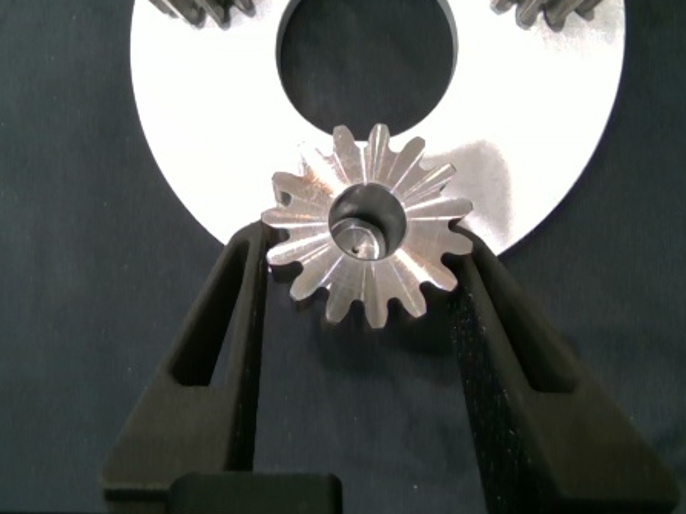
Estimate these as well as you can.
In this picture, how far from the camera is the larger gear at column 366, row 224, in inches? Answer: It's roughly 4.7 in from the lens.
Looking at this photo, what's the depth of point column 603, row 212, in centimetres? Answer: Its depth is about 15.0 cm.
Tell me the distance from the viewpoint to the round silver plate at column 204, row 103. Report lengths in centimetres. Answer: Roughly 13.9 cm from the viewpoint.
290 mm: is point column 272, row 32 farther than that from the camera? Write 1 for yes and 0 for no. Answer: 0
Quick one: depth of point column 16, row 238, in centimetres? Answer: 15.6 cm, roughly.
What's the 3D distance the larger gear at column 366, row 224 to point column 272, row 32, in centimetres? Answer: It comes to 6.2 cm.
